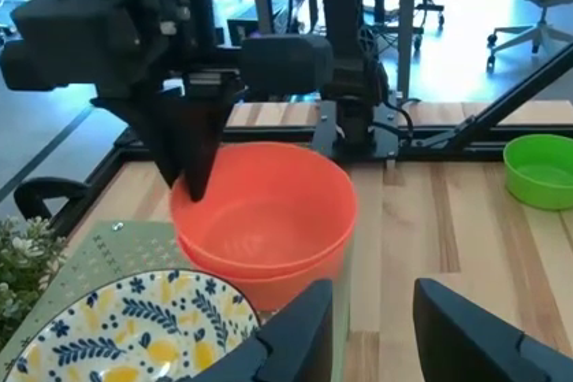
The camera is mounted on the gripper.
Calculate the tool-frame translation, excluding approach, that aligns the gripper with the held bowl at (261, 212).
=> Left: 6.4 cm; down: 4.6 cm.
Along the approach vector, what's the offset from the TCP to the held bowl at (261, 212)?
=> 20.9 cm.
